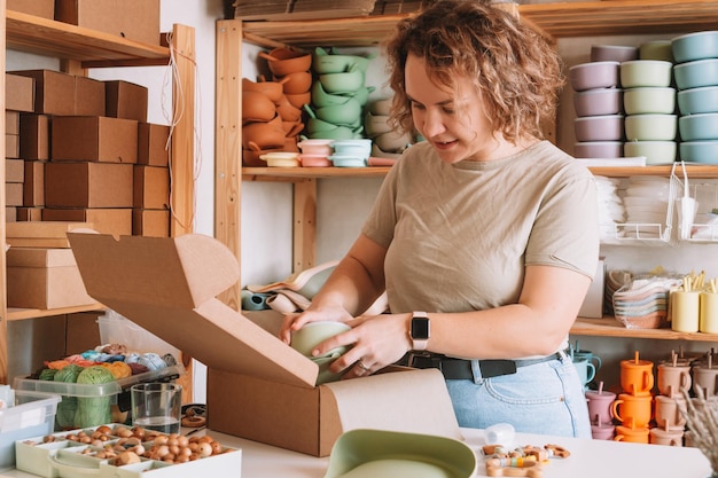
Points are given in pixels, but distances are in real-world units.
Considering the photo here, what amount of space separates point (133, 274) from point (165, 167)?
48.6 inches

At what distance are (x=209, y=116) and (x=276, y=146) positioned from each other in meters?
0.23

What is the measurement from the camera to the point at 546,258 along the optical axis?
59.5 inches

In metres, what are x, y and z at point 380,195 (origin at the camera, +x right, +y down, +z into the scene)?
(0.04, -0.09, 1.84)

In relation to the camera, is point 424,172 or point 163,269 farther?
point 424,172

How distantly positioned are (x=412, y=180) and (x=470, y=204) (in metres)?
0.17

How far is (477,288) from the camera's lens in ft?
5.17

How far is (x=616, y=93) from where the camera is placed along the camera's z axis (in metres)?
2.65

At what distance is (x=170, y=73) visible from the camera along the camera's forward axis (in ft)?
8.79

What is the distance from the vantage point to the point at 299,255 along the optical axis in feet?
11.0

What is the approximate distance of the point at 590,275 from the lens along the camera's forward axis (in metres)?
1.53

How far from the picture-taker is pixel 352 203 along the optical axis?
3.31 m

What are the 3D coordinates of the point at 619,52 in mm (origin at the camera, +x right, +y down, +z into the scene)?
(746, -535, 2678)

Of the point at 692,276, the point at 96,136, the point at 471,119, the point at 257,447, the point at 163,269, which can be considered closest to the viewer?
the point at 163,269

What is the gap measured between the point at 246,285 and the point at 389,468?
6.52 ft

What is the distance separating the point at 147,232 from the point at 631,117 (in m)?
1.36

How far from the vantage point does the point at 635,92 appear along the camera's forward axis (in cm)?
260

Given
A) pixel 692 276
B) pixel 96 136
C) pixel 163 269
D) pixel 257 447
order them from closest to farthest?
1. pixel 163 269
2. pixel 257 447
3. pixel 96 136
4. pixel 692 276

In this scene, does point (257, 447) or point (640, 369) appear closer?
point (257, 447)

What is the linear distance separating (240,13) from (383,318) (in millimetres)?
1692

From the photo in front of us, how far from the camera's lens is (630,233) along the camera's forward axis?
271 centimetres

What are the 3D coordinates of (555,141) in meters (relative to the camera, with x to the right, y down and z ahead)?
(0.62, -0.31, 2.97)

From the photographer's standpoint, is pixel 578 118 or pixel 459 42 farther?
pixel 578 118
